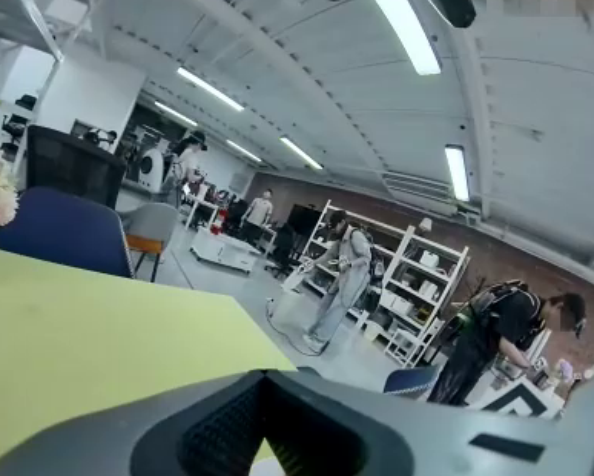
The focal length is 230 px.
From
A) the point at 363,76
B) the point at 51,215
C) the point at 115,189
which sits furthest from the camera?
the point at 363,76

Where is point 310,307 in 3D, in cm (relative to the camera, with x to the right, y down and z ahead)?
(24.7, 115.3, 375.5)

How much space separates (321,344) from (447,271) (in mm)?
2682

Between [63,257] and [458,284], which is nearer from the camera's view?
[63,257]

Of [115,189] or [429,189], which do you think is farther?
[429,189]

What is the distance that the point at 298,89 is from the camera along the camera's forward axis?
10.323 ft

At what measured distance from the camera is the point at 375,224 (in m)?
4.62

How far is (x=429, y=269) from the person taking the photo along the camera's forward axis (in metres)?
3.64

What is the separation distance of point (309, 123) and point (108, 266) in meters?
4.22

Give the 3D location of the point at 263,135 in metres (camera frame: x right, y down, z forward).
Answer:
(-0.663, -2.168, 4.685)

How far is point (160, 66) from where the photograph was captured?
11.440 ft

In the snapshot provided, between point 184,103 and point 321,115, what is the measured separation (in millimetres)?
3126

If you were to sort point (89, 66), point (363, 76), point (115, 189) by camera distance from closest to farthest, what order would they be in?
point (115, 189), point (363, 76), point (89, 66)

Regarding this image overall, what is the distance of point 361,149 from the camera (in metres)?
3.90

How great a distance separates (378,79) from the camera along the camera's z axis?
91.72 inches

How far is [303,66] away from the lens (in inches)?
103.22

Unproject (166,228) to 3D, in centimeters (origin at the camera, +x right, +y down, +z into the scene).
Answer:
(-90.5, -8.3, 145.7)

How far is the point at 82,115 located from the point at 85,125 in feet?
0.67

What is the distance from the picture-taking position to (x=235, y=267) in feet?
12.11

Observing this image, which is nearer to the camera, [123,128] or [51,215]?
[51,215]

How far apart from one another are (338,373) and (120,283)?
92.76 inches

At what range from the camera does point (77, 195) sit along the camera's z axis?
0.72 m

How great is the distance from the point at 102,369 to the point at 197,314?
233mm
